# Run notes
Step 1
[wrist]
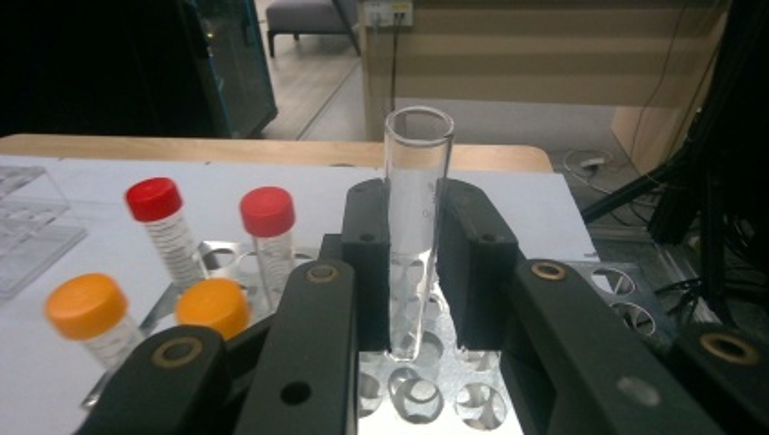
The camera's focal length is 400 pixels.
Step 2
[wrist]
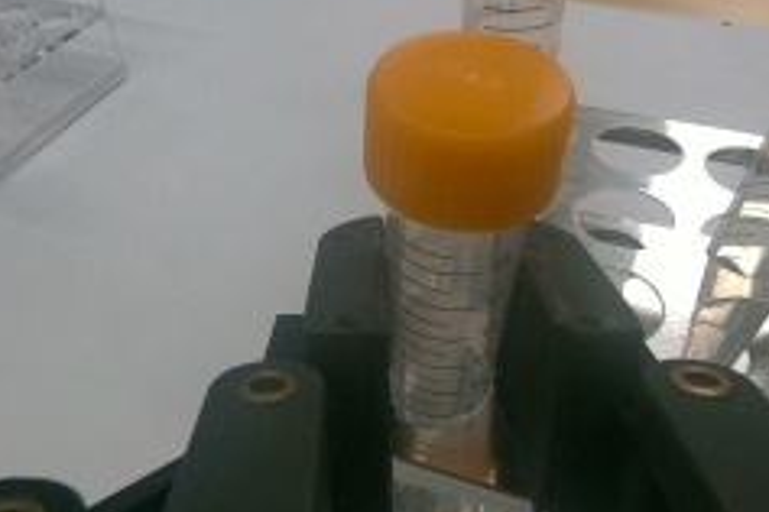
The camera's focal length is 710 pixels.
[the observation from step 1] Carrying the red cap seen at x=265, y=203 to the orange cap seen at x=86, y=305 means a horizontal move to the left in the frame.
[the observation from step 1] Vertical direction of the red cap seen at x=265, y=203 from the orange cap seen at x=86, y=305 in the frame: up
